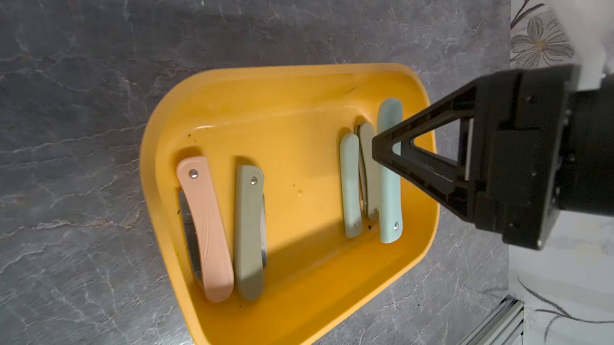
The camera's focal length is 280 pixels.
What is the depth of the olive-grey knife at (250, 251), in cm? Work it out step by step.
Physical span ≈ 9.9 cm
Endpoints: (250, 165), (250, 301)
Span in pixels = 301 − 165 = 136 px
Depth = focal length × physical span / span in pixels = 280 × 9.9 / 136 = 20.4 cm
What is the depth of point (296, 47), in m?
0.243
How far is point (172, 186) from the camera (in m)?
0.186
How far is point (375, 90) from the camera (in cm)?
25.8
